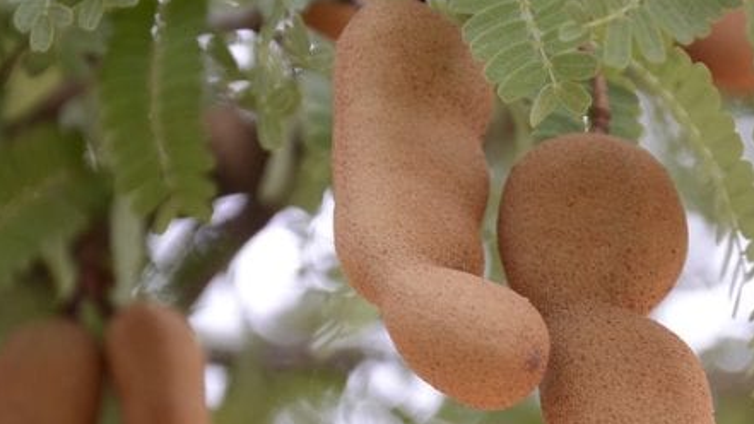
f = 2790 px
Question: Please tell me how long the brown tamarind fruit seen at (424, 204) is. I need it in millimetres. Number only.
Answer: 71

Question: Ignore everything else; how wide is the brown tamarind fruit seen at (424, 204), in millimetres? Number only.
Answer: 26

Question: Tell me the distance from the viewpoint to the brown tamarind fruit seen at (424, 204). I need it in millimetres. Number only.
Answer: 472

